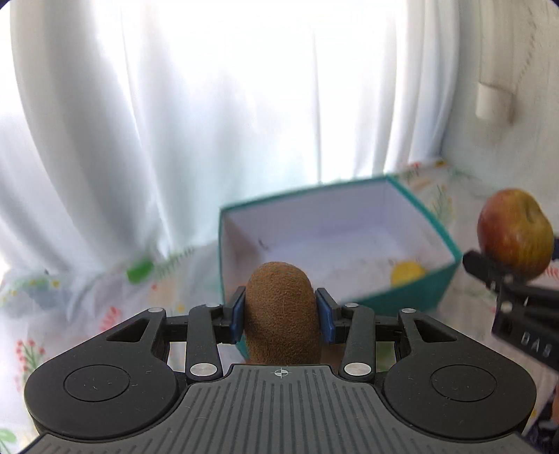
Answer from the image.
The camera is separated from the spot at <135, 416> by 1.6 in.
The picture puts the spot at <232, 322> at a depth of 4.0 in.
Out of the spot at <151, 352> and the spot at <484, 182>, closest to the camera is the spot at <151, 352>.
